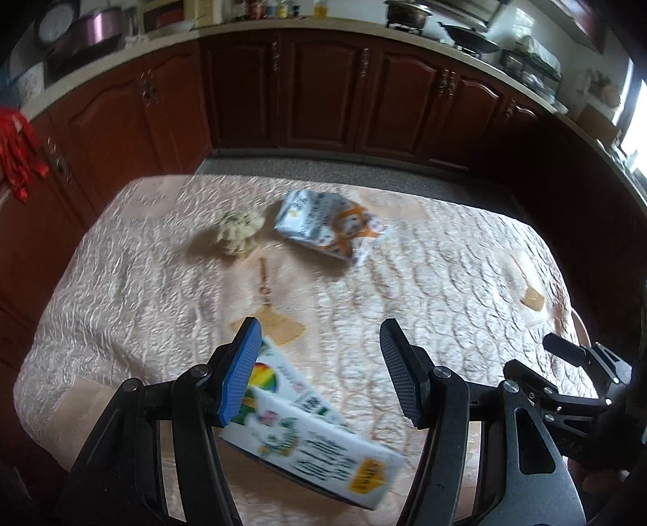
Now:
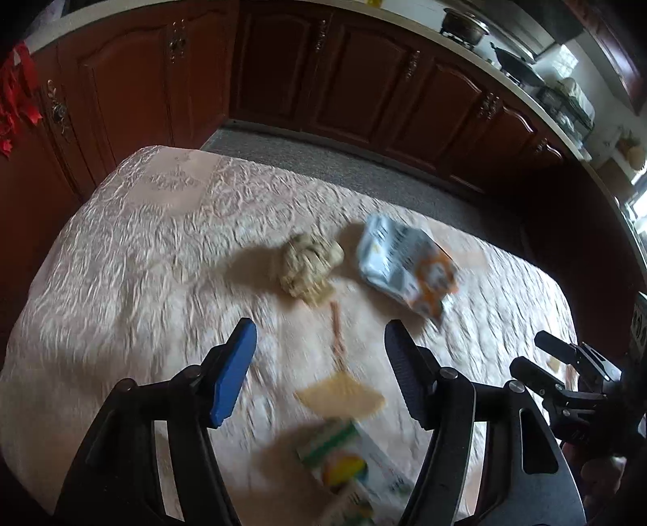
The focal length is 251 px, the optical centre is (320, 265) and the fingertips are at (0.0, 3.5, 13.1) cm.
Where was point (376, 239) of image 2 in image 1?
[294, 206]
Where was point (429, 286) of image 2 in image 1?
[344, 234]
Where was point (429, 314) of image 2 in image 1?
[342, 254]
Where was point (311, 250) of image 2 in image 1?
[233, 219]
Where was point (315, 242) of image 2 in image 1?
[238, 214]
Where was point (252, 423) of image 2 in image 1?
[197, 346]
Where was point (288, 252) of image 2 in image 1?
[220, 224]
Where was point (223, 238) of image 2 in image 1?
[185, 228]
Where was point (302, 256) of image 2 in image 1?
[226, 225]
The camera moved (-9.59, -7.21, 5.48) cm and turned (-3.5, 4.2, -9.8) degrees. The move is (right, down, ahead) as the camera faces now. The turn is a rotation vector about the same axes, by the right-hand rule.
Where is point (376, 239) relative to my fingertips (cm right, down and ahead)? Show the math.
Same point in image 1: (294, 206)
Lens distortion: small
Corrected for the turn = (294, 206) rotated by (3.5, -4.2, 9.8) degrees = (287, 184)
Parallax in x = 287 - 376 = -89 px
Pixels from centre = 287 - 320 = -33 px
Depth = (focal length × move right - pixels from centre × move ahead) / parallax = (251 × (-9.59) - (-33) × 5.48) / (-89) = (-2407.09 - (-180.84)) / (-89) = -2226.25 / (-89) = 25.0 cm
Right of the camera = (x - centre x) × depth / focal length = (376 - 320) × 25.0 / 251 = 5.6 cm
Down from the camera = (y - centre y) × depth / focal length = (239 - 265) × 25.0 / 251 = -2.6 cm
Offset = (right, down, depth) - fingertips = (5.6, -2.6, 25.0) - (0.0, 3.5, 13.1) = (5.6, -6.1, 11.9) cm
Is that point where the fingertips would close? no
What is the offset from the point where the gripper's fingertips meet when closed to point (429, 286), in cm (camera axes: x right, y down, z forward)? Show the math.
Same point in image 1: (344, 234)
Lens distortion: too large to triangulate
Depth by eye ≈ 23.3 cm
Right of the camera ≈ 10.9 cm
Down from the camera ≈ 2.1 cm
Offset = (right, down, depth) - fingertips = (10.9, 2.1, 23.3) - (0.0, 3.5, 13.1) = (10.9, -1.4, 10.2) cm
Is that point where the fingertips would close? no
